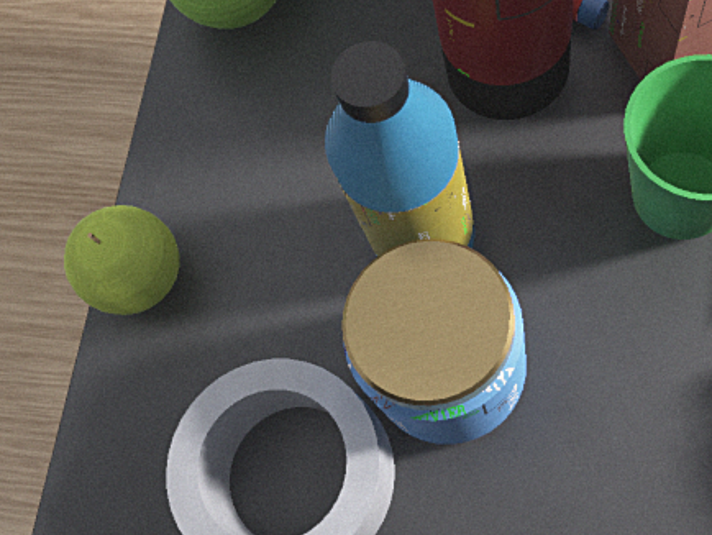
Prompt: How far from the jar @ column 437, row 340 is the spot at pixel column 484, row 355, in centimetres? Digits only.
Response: 2.2

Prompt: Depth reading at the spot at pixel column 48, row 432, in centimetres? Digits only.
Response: 118.9

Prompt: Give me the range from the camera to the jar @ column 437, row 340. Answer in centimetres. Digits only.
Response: 39.2

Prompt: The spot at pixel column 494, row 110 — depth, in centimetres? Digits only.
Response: 52.5

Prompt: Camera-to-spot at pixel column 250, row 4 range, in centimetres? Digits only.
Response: 55.0

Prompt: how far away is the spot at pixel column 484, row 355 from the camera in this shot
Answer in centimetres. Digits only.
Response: 38.5

